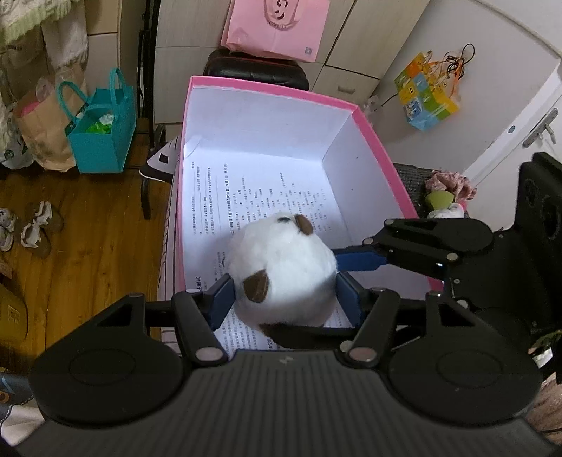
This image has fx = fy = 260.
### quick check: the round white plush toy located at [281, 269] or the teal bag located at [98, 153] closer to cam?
The round white plush toy

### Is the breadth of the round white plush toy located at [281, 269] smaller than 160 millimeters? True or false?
True

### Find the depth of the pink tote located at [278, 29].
694 millimeters

